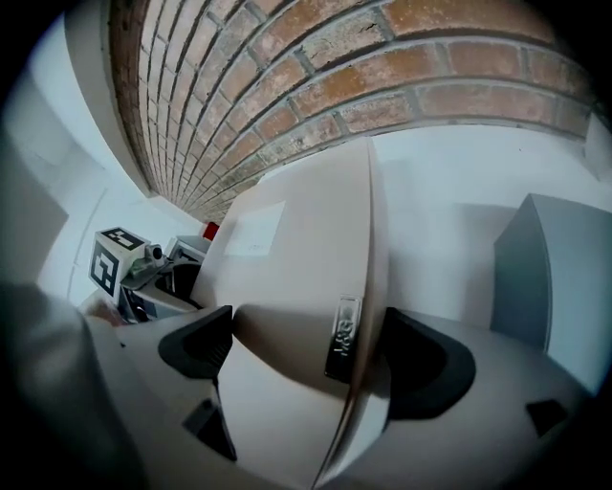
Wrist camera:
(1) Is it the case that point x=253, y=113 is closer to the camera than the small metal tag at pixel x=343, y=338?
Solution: no
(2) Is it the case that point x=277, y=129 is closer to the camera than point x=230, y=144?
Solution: yes
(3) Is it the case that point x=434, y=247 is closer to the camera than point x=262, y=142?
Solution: yes
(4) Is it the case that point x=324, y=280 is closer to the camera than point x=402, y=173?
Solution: yes
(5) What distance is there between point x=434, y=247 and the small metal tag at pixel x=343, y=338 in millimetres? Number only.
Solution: 107
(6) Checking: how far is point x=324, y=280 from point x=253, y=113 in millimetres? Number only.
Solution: 350
